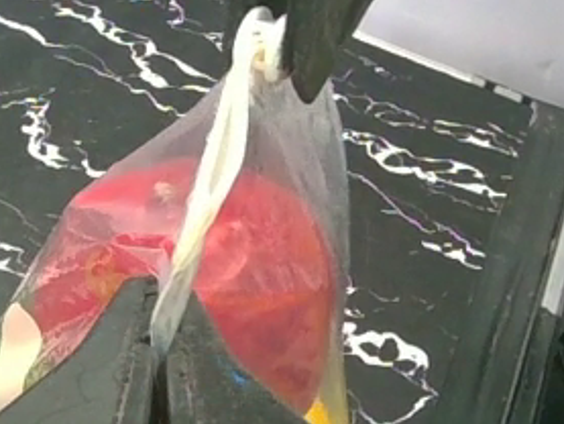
- Tell me the distance from the viewpoint to the spot at pixel (53, 145).
A: 532 mm
B: 242 mm
- A
- How much distance separates the camera from the spot at pixel (410, 51)?
A: 1759 mm
B: 712 mm
C: 1119 mm
D: 2764 mm
- B
- the depth at the spot at pixel (153, 286)?
A: 95 mm
B: 143 mm
C: 215 mm
- B
- Quick check: how far is the spot at pixel (27, 153) from the spot at pixel (53, 145)?
- 18 mm.
- depth check: the spot at pixel (229, 396) vs the spot at pixel (27, 153), which is farther
A: the spot at pixel (229, 396)
B: the spot at pixel (27, 153)
- B
